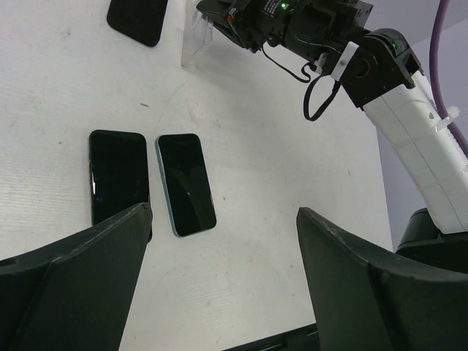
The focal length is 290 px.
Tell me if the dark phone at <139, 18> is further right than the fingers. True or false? False
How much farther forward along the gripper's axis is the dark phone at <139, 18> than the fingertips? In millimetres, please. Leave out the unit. 365
